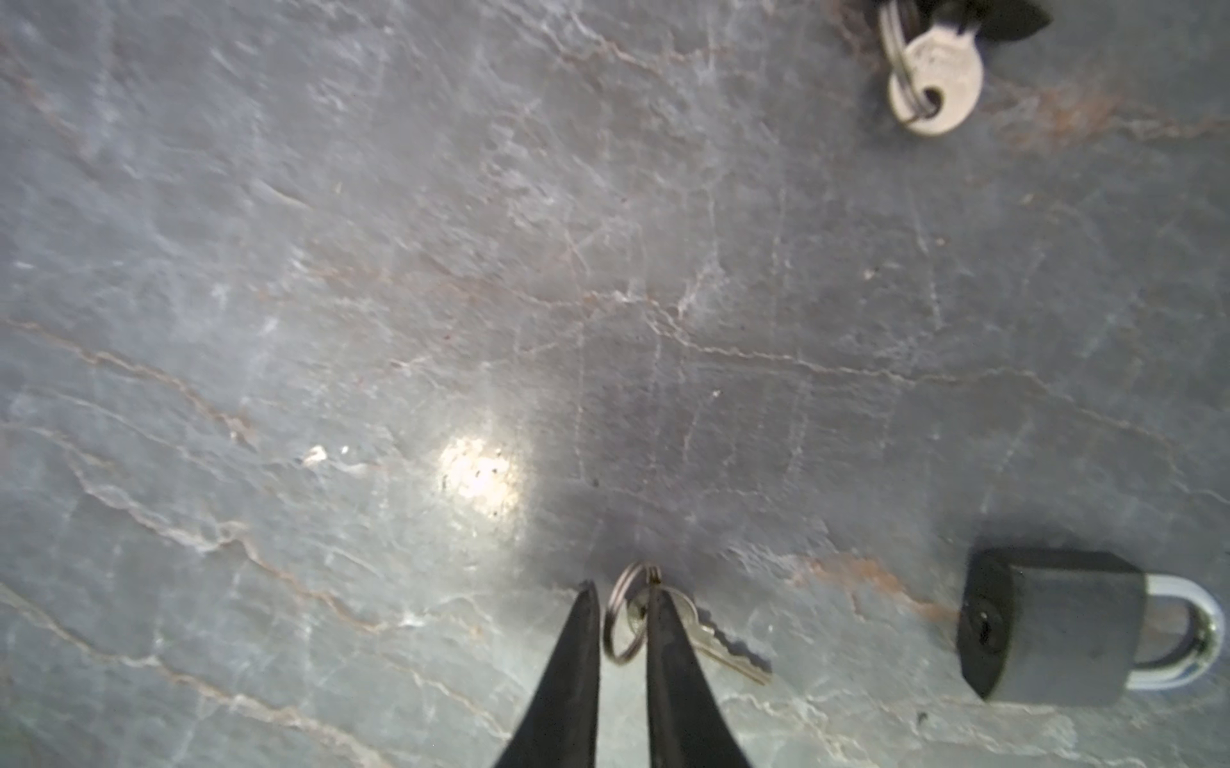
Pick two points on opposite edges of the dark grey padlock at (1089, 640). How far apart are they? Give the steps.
Actual span ≈ 3.2 cm
Edges: (1084, 706), (1096, 551)
Apparent span = √((1096 - 1084)² + (706 - 551)²) = 155 px
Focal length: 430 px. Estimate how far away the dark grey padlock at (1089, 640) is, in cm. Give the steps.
Distance from the camera = focal length · actual span / apparent span = 430 · 3.2 / 155 = 8.9 cm
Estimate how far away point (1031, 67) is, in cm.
8.5
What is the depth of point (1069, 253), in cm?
9.0
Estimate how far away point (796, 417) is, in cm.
9.7
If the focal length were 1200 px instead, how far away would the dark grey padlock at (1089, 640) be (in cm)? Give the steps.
Distance from the camera = focal length · actual span / apparent span = 1200 · 3.2 / 155 = 24.8 cm
